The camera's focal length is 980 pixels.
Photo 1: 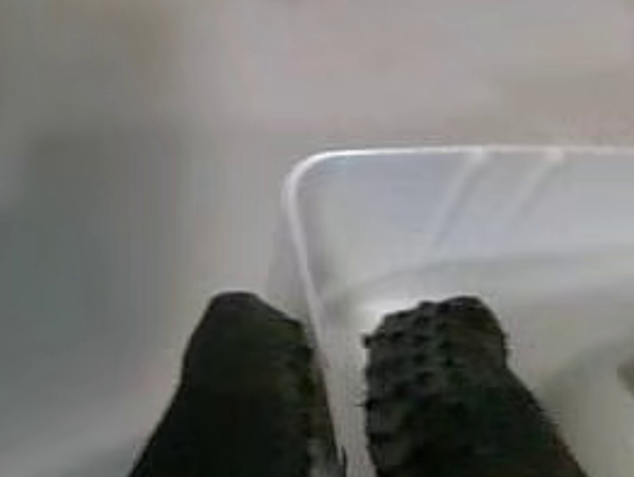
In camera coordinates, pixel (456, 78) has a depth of 17.2 cm.
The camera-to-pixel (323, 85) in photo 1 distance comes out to 17.1 cm.
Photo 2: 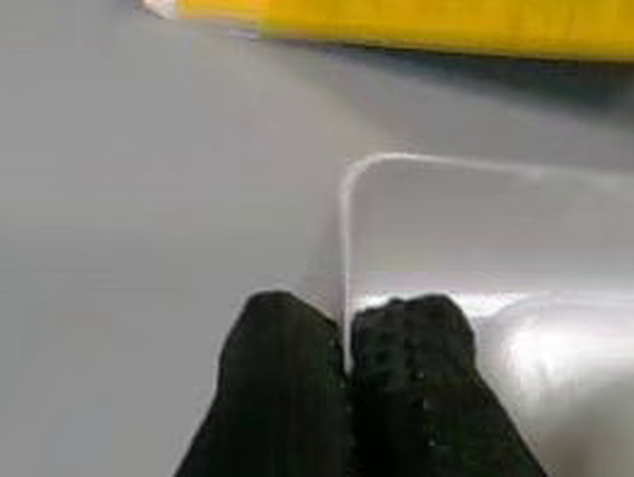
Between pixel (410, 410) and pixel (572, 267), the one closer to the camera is pixel (410, 410).
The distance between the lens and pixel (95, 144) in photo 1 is 16.2 cm.
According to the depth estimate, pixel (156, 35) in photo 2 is 24.1 cm from the camera.
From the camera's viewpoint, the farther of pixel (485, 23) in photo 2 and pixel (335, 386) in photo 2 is pixel (485, 23) in photo 2.
